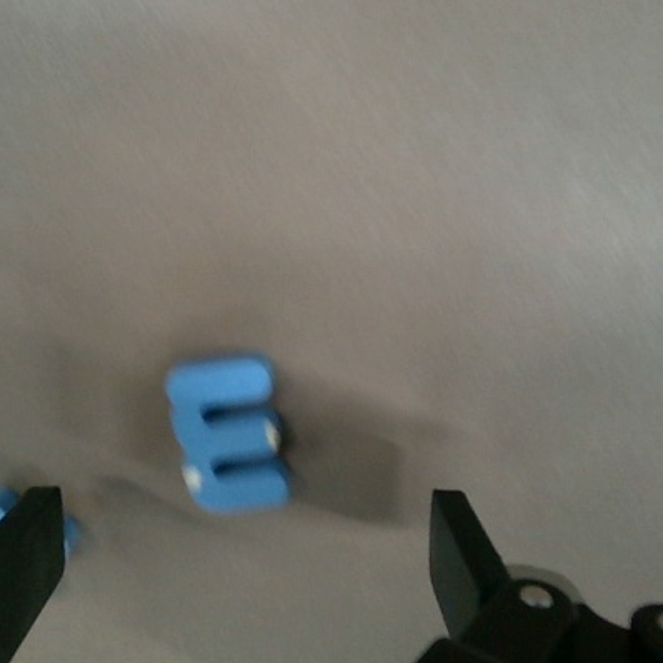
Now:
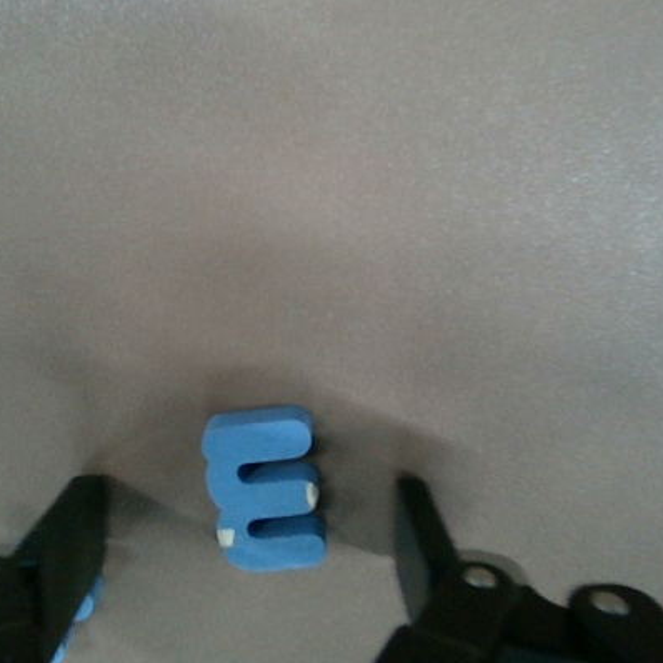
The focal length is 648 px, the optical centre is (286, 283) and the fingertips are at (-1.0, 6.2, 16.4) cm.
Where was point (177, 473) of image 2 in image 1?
[145, 420]
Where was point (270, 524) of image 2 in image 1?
[235, 467]
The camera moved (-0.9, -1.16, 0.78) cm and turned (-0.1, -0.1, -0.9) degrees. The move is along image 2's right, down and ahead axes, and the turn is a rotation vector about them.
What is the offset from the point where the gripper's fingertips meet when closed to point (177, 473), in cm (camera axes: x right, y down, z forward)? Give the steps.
Match in image 1: (145, 420)
Lens distortion: small
With the camera's turn undone = (145, 420) rotated by (0.1, 0.1, 0.9) degrees = (144, 417)
Parallax in y = 417 - 473 = -56 px
Pixels from centre = 417 - 283 = 134 px
Depth = (focal length · move down - pixels from centre · move ahead) / parallax = (648 · (-1.16) - 134 · 0.78) / (-56) = (-751.68 - 104.52) / (-56) = -856.2 / (-56) = 15.3 cm
Right of the camera = (x - centre x) · depth / focal length = (177 - 286) · 15.3 / 648 = -2.6 cm
Down from the camera = (y - centre y) · depth / focal length = (473 - 283) · 15.3 / 648 = 4.5 cm
Offset = (right, down, depth) - fingertips = (-2.6, 4.5, 15.3) - (-1.0, 6.2, 16.4) = (-1.6, -1.7, -1.1) cm
Is that point where the fingertips would close? no
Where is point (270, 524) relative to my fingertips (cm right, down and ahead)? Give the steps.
Match in image 1: (235, 467)
Lens distortion: small
With the camera's turn undone = (235, 467) rotated by (0.1, 0.1, 0.9) degrees = (233, 465)
Parallax in y = 465 - 524 = -59 px
Pixels from centre = 465 - 283 = 182 px
Depth = (focal length · move down - pixels from centre · move ahead) / parallax = (648 · (-1.16) - 182 · 0.78) / (-59) = (-751.68 - 141.96) / (-59) = -893.64 / (-59) = 15.1 cm
Right of the camera = (x - centre x) · depth / focal length = (270 - 286) · 15.1 / 648 = -0.4 cm
Down from the camera = (y - centre y) · depth / focal length = (524 - 283) · 15.1 / 648 = 5.6 cm
Offset = (right, down, depth) - fingertips = (-0.4, 5.6, 15.1) - (-1.0, 6.2, 16.4) = (0.6, -0.6, -1.3) cm
Is that point where the fingertips would close? yes
